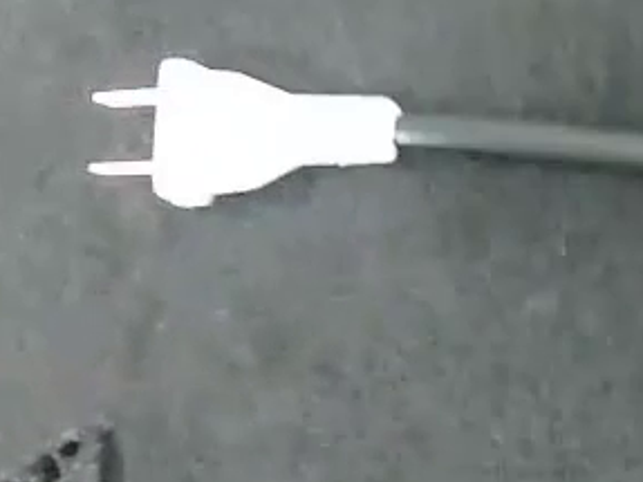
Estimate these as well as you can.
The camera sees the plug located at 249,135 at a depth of 0.19 m.
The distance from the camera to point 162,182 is 0.19 m.
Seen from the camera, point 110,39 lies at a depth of 0.20 m.
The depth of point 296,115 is 0.18 m.
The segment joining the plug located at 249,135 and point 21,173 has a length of 0.05 m.
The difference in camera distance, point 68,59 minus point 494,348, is 0.03 m.
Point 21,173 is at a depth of 0.20 m.
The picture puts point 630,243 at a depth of 0.16 m.
